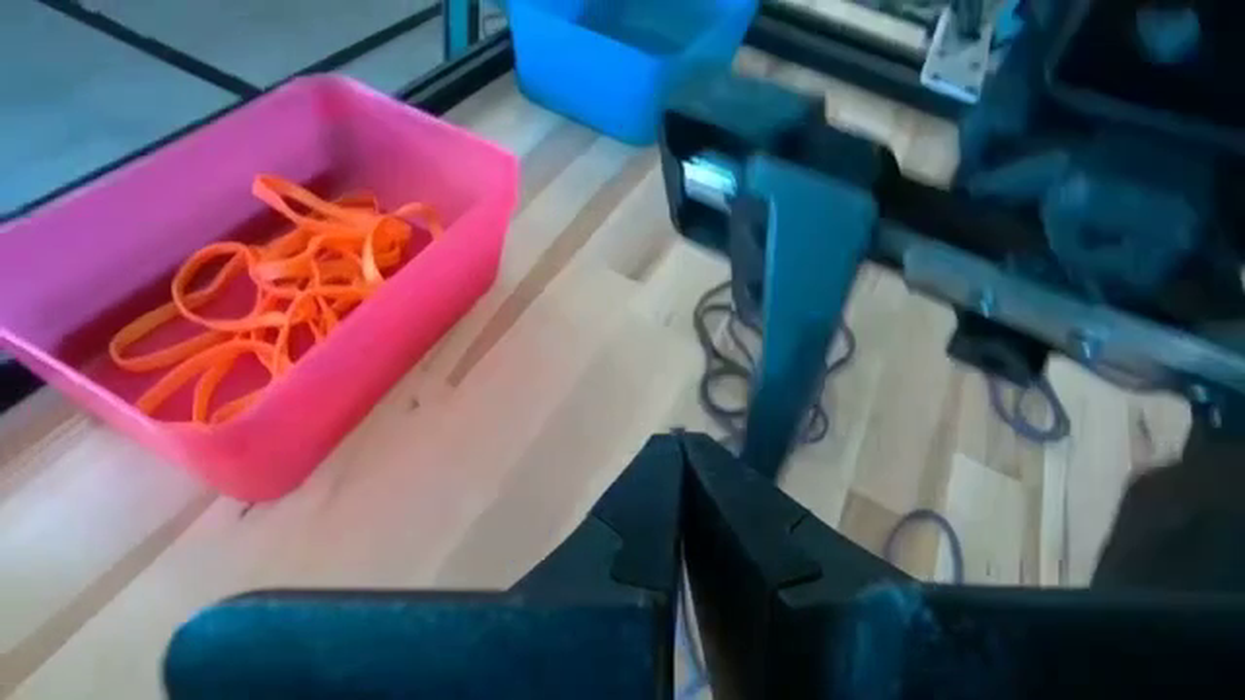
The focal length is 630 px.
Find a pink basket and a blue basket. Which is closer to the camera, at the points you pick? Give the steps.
Pink basket: pixel (92, 253), depth ≈ 25.1 cm
Blue basket: pixel (607, 51), depth ≈ 38.9 cm
Compare the depths: 25.1 < 38.9
Closer to the camera: pink basket
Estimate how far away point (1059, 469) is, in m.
0.311
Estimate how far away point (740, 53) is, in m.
0.551
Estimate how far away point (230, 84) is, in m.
1.860
